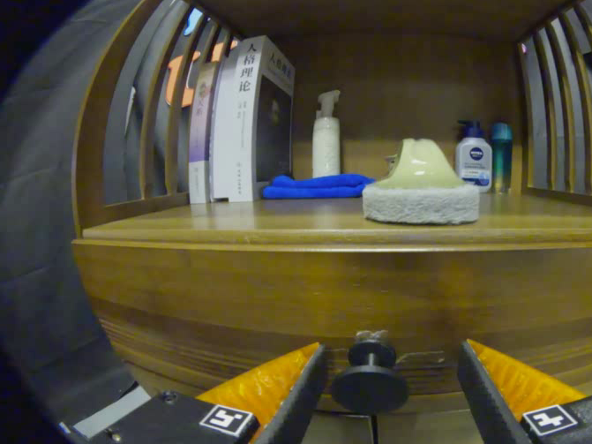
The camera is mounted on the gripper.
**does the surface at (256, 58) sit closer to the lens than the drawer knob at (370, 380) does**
nope

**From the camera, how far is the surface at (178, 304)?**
17.5cm

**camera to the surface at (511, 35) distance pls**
29.7cm

